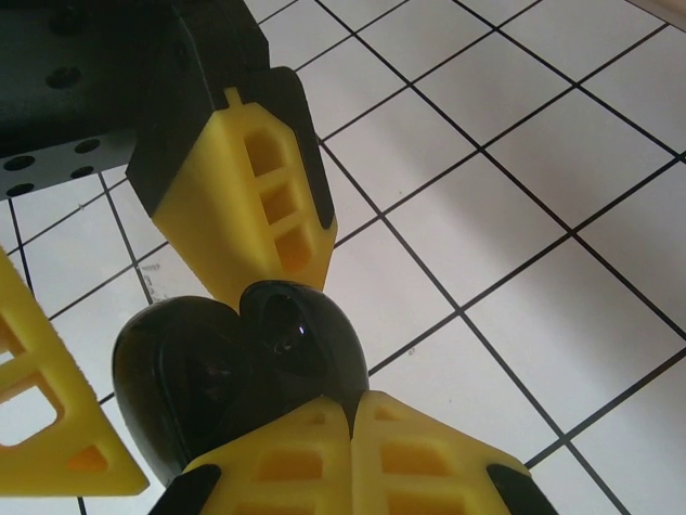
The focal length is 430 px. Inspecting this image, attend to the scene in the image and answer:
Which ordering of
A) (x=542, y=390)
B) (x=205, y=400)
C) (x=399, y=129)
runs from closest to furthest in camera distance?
(x=205, y=400) → (x=542, y=390) → (x=399, y=129)

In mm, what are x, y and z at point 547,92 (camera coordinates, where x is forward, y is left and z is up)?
(363, -174, 140)

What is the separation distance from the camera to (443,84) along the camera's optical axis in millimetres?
392

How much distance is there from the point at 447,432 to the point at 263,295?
0.139ft

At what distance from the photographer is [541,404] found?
0.27 m

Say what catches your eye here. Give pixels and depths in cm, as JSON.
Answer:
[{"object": "black charging case", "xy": [245, 367], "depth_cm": 8.7}]

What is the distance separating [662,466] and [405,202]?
236 mm

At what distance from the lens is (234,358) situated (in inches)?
3.37

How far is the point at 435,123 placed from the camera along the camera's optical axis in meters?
0.38

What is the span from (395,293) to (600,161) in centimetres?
18.8

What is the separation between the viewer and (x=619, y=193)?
1.024 ft

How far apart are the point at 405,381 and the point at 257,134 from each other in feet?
0.76

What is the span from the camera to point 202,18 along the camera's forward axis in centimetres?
8.7

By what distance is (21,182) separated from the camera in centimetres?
10.8

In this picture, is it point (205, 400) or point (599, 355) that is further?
point (599, 355)

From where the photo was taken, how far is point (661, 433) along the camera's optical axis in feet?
0.81

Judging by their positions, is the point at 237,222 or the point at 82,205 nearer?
the point at 237,222

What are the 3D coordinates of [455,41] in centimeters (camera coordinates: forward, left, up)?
(41.1, -10.8, 20.7)
